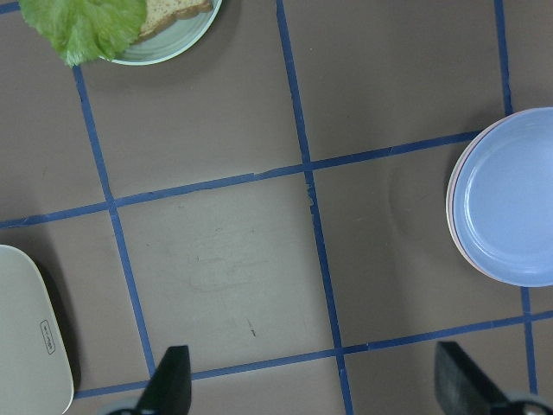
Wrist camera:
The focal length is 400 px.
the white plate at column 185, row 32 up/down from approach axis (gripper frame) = Up: 22.2 cm.
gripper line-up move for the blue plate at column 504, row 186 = Right: 25.0 cm / up: 4.9 cm.
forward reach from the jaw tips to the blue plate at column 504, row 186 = 32.0 cm.
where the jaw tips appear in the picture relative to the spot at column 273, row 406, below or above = Above.
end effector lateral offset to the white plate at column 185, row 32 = Left: 12.0 cm.
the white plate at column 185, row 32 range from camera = 45.1 cm.
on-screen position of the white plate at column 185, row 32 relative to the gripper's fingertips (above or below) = Above.
